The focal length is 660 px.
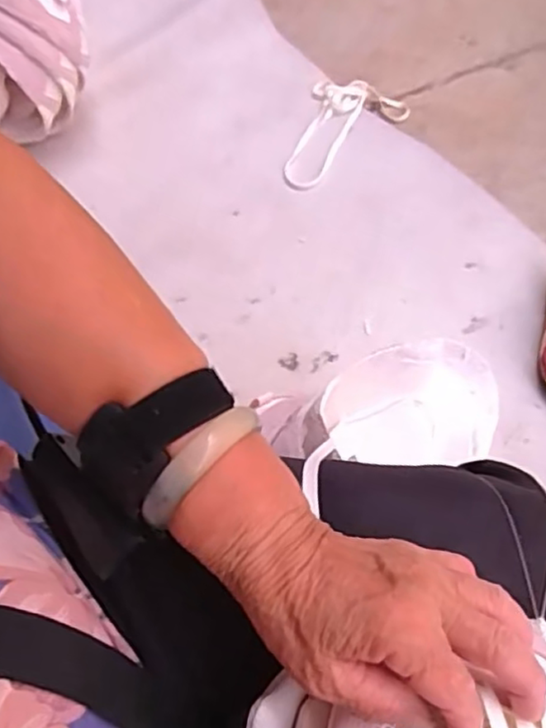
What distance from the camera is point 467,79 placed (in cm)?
114.2

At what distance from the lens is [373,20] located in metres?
1.16

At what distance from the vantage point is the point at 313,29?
119.2 cm

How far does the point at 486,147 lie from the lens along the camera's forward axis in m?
1.06

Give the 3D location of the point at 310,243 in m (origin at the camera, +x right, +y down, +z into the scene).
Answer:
(0.065, -0.160, 0.989)

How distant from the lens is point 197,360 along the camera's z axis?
29.8 centimetres

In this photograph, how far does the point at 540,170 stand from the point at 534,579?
0.87m

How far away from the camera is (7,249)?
0.887ft

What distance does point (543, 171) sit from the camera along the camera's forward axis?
40.66 inches

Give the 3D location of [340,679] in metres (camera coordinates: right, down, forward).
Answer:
(0.029, 0.129, 0.247)

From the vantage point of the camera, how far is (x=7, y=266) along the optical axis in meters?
0.27

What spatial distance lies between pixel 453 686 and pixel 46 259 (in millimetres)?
230

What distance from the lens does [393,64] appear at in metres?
1.16

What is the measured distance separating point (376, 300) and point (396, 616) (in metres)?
0.71

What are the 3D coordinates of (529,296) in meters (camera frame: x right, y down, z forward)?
(0.359, -0.084, 0.886)

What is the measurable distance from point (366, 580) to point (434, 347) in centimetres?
36.1
